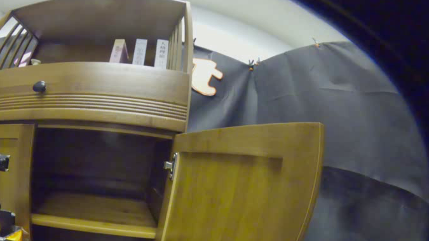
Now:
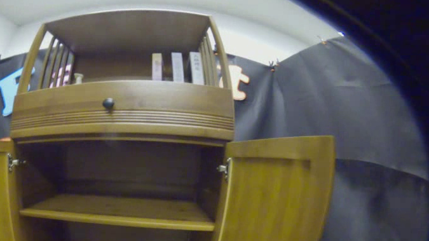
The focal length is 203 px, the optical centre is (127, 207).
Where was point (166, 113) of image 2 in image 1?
[105, 98]
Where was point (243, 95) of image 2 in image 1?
[212, 90]
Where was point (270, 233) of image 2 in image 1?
out of view
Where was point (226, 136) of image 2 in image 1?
[176, 126]
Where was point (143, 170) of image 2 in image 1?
[90, 164]
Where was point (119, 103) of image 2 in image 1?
[53, 86]
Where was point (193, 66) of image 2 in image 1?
[158, 53]
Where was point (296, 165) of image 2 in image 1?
[260, 160]
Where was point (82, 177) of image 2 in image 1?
hidden
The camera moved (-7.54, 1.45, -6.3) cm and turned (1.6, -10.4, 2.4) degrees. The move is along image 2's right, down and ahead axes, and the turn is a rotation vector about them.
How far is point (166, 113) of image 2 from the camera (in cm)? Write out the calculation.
In image 1: (105, 98)
Lens distortion: too large to triangulate
Depth by eye ≈ 39.6 cm
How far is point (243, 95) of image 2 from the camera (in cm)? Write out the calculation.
In image 1: (212, 90)
Lens distortion: too large to triangulate
Depth by eye ≈ 85.0 cm
